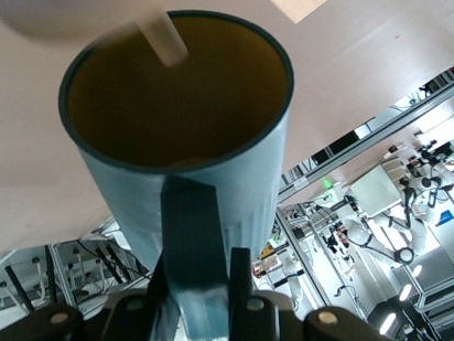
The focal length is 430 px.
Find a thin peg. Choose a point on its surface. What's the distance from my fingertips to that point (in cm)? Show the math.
Where the fingertips would meet: at (204, 287), depth: about 16.4 cm
Thin peg: at (161, 38), depth: about 17.3 cm
Forward = object depth - fingertip depth = 17.3 - 16.4 = 0.9 cm
Right of the fingertips: about -1.8 cm
Down from the fingertips: about -9.8 cm
Straight-line distance = sqrt(forward^2 + right^2 + down^2) = sqrt(0.9^2 + (-1.8)^2 + (-9.8)^2) = 10.0 cm
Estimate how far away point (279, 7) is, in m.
0.616
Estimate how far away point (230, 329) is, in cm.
10.5
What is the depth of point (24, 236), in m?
0.971
